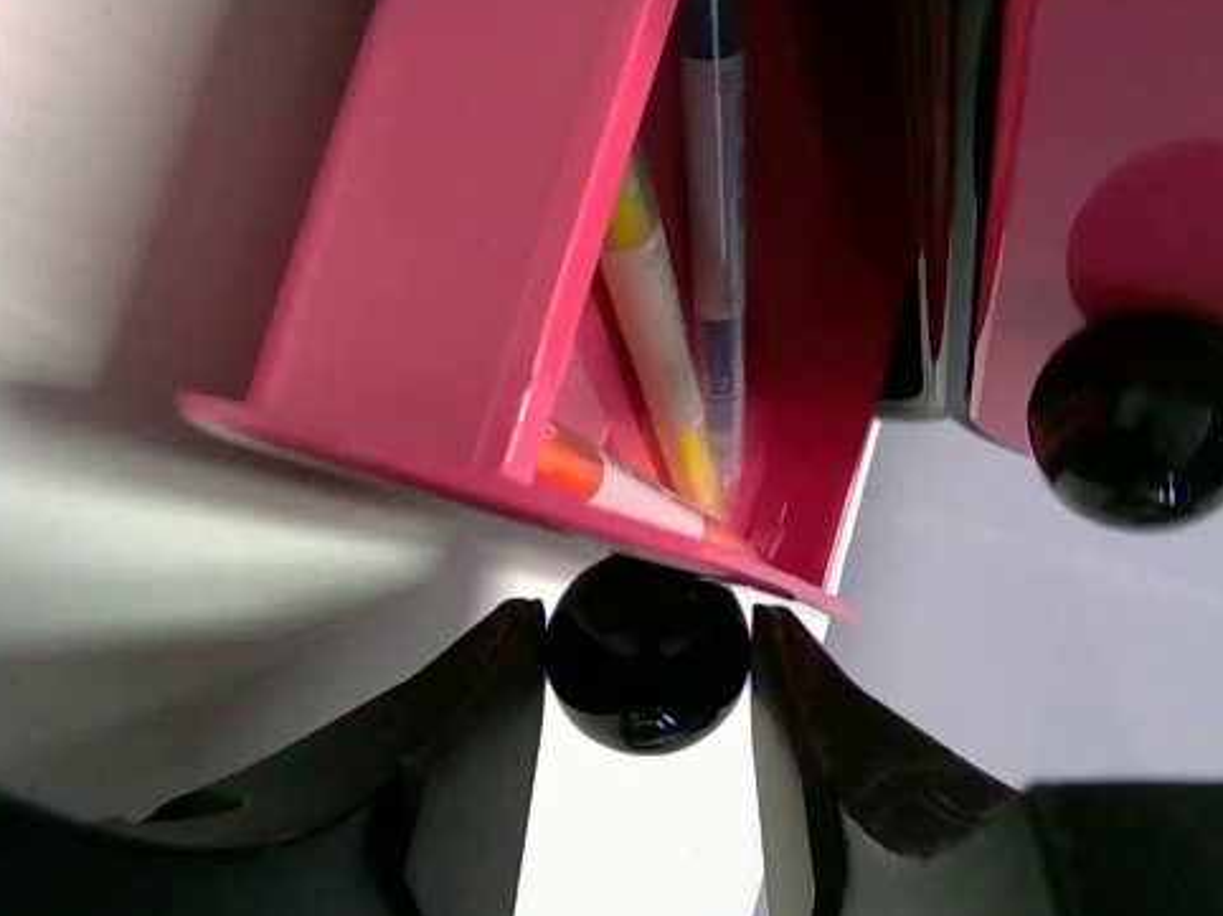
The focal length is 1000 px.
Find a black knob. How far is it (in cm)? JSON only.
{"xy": [1148, 407], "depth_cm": 12.7}
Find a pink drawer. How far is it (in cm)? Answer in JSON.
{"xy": [437, 326], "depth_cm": 7.3}
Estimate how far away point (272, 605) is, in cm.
12.2
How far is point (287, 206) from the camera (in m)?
0.107
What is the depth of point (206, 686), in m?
0.114
